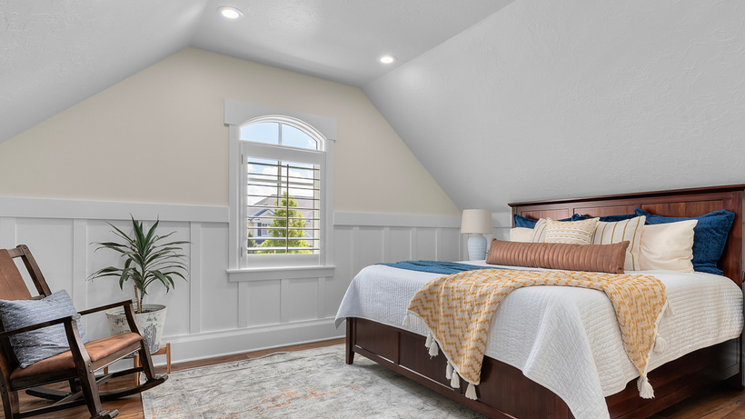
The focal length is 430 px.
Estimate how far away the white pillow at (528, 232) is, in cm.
378.0
